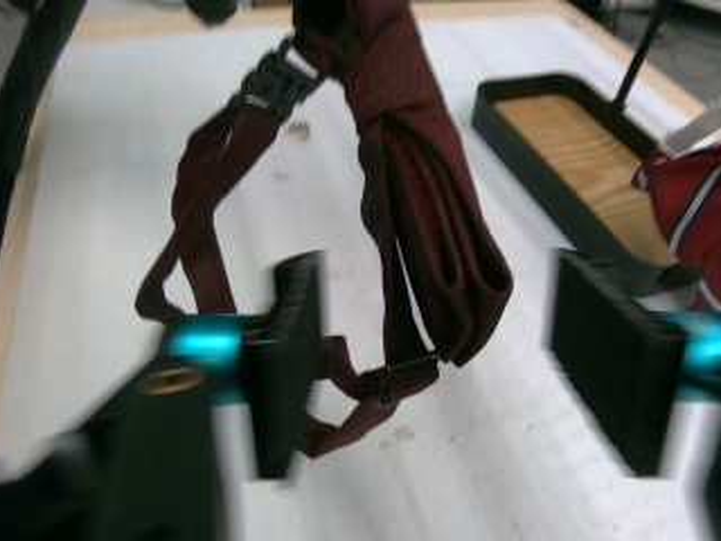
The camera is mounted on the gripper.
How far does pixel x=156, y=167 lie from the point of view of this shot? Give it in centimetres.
32.6 centimeters

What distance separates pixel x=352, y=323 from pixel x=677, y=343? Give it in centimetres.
19.3 centimeters

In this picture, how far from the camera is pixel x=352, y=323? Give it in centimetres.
25.2 centimeters

